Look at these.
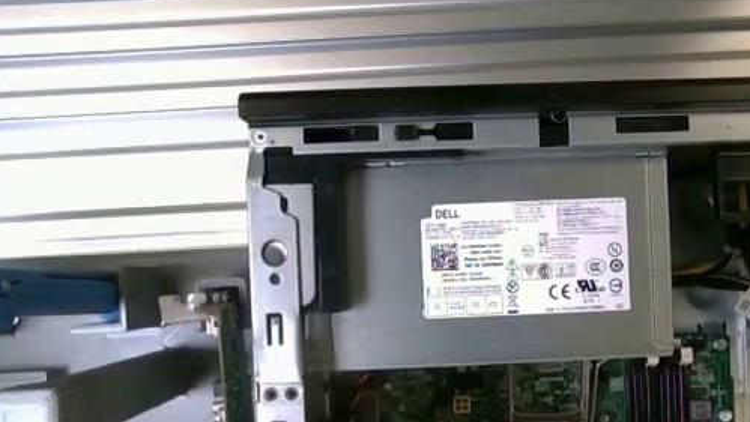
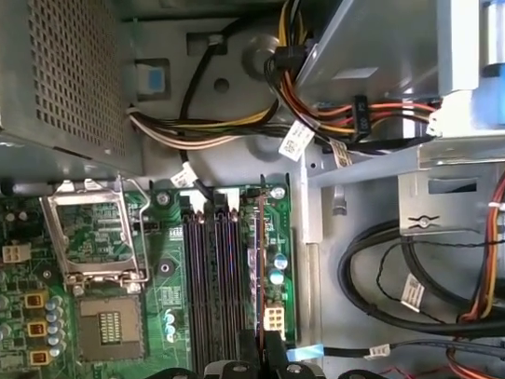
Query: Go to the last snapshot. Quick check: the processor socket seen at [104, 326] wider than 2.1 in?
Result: no
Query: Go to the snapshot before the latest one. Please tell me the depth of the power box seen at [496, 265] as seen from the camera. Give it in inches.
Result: about 8.8 in
